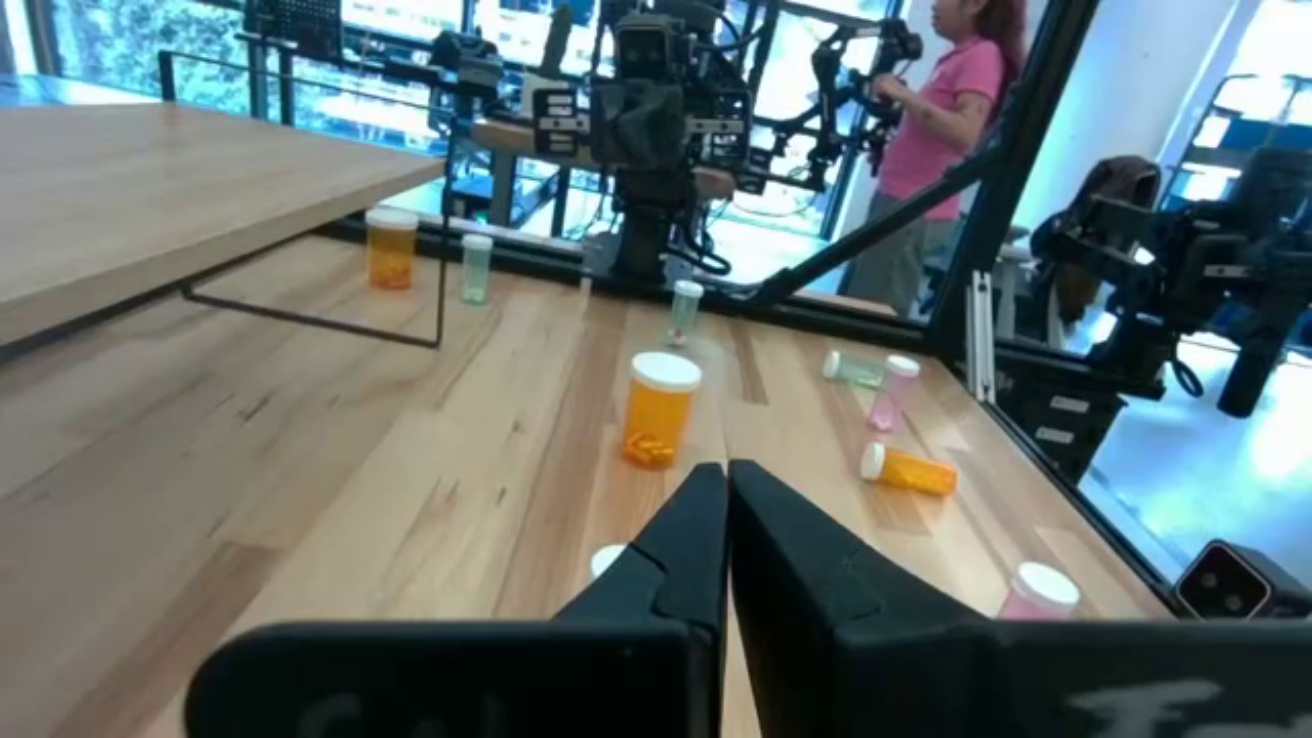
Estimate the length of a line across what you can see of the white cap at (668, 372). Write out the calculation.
Physical size ~ 4.5 cm
Endpoints: (632, 372), (700, 372)
Size in the image = 700 - 632 = 68 px
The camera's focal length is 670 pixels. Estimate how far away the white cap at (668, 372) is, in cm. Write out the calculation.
Distance = focal length * physical size / size in the image = 670 * 4.5 / 68 = 44.3 cm
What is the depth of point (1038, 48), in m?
0.654
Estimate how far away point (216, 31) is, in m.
3.718
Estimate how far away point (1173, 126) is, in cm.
320.3
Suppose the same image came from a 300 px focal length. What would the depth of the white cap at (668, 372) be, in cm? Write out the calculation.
Distance = focal length * physical size / size in the image = 300 * 4.5 / 68 = 19.9 cm
